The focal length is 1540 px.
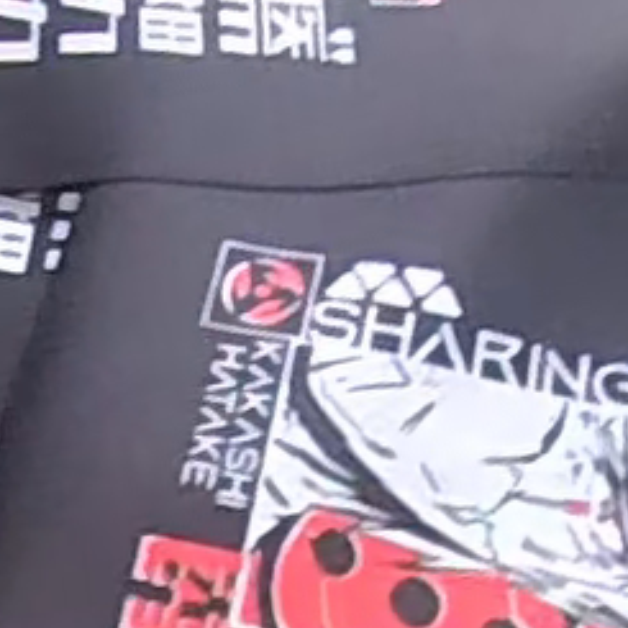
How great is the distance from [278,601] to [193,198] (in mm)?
186

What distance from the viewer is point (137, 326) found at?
61.9cm

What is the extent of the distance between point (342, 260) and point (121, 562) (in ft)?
0.524

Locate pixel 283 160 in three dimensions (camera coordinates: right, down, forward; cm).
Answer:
(-1.4, -6.7, 67.1)

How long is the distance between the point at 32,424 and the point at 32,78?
17.7cm

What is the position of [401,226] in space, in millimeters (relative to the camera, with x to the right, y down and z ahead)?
(36, -37, 651)

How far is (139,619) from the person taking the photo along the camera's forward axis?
550 mm

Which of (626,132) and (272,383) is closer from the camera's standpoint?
(272,383)

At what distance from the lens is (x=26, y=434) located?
1.952 ft

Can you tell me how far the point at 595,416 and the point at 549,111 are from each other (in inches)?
6.03

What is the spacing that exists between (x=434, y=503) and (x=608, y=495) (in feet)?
0.221

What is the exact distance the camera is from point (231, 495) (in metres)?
0.575

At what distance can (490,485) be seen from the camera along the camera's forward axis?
1.939ft

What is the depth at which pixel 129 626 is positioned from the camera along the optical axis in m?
0.548

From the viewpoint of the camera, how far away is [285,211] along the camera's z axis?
65.3 cm

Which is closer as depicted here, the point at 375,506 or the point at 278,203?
the point at 375,506

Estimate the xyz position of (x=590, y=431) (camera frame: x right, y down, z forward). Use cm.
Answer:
(10.8, 4.6, 60.7)

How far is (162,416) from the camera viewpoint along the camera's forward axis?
23.43 inches

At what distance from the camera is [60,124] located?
2.227ft

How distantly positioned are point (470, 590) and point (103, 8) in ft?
1.040
